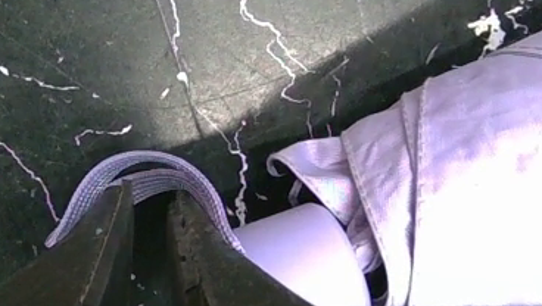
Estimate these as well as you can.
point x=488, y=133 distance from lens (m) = 0.14
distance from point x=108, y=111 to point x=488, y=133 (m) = 0.08
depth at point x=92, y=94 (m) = 0.14
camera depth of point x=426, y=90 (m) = 0.15
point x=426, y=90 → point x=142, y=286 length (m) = 0.08
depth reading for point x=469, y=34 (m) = 0.16
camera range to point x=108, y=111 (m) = 0.14
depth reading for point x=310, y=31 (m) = 0.15
